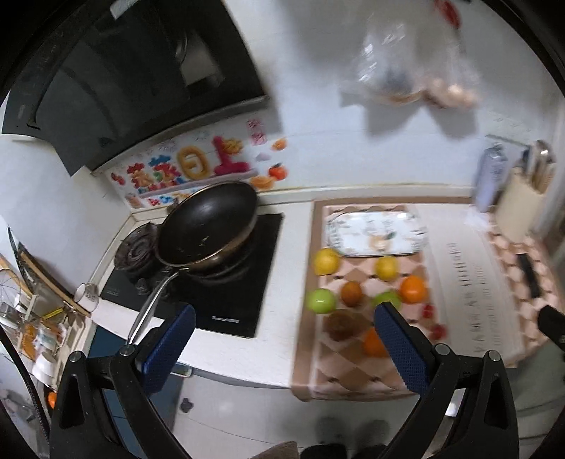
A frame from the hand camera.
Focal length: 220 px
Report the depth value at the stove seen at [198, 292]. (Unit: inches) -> 21.6
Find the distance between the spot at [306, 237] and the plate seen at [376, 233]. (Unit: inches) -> 7.7
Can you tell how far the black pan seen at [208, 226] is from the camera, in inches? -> 24.9
